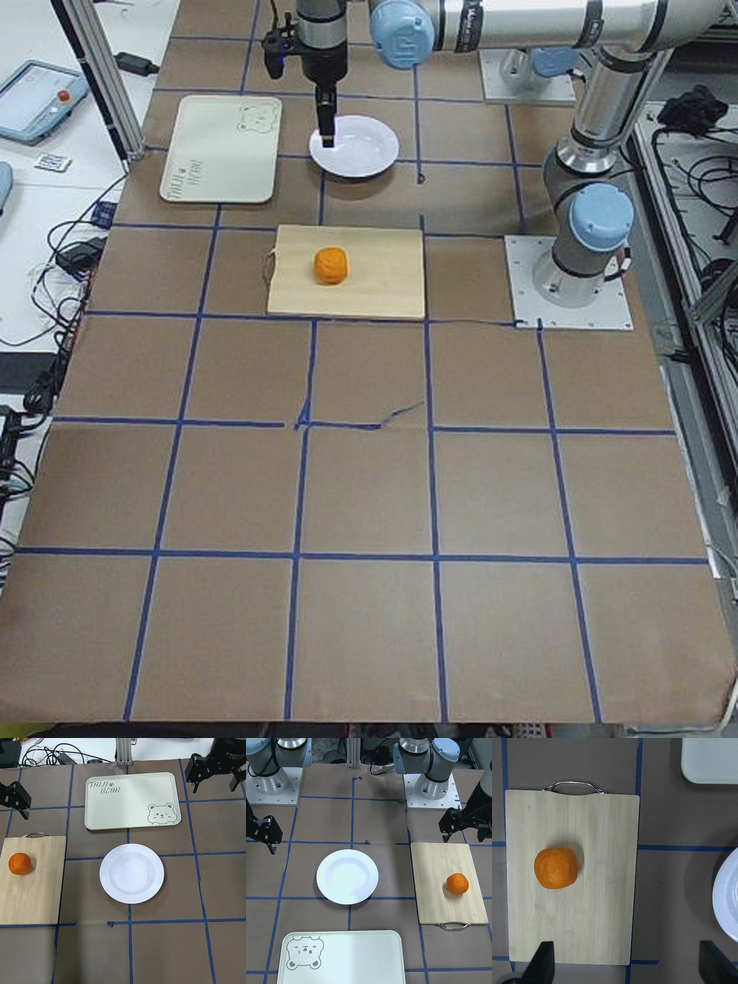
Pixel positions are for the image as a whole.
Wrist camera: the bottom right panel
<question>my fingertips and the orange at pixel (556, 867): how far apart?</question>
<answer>9.6 inches</answer>
